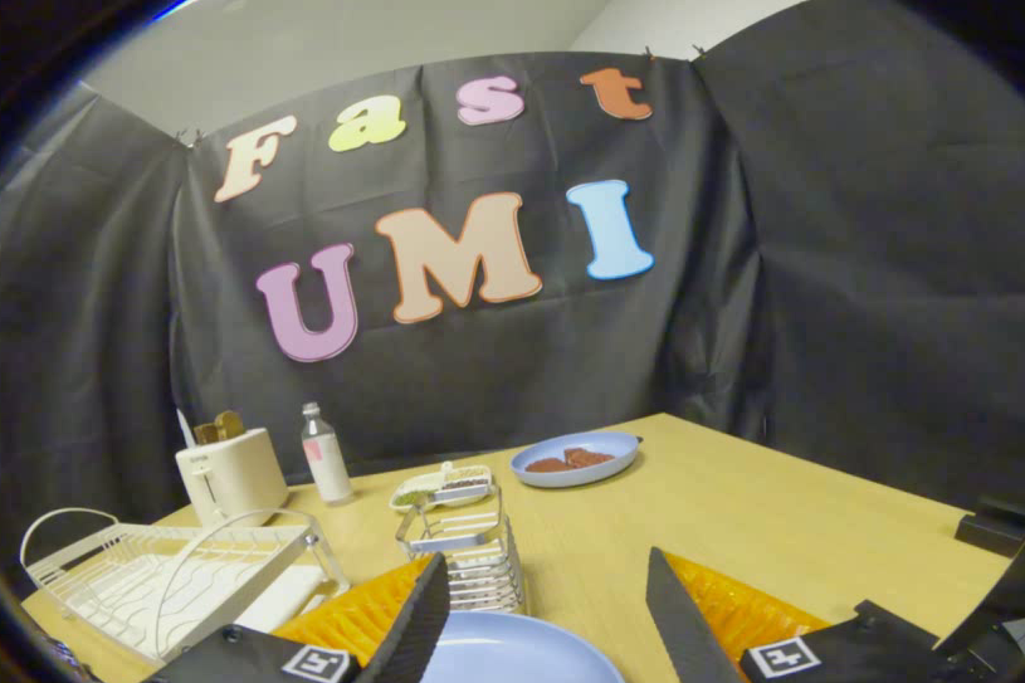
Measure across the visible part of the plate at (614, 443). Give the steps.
Real size ≈ 18.8 cm
Edges: (512, 470), (636, 449)
Apparent size = sqrt((636 - 512)^2 + (470 - 449)^2) = 126 px
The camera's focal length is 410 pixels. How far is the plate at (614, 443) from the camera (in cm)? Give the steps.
Depth = focal length * real size / apparent size = 410 * 18.8 / 126 = 61.2 cm
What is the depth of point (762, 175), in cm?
80.7
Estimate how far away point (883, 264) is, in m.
0.593
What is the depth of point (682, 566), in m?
0.128
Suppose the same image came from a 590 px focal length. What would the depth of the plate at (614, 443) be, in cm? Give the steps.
Depth = focal length * real size / apparent size = 590 * 18.8 / 126 = 88.0 cm
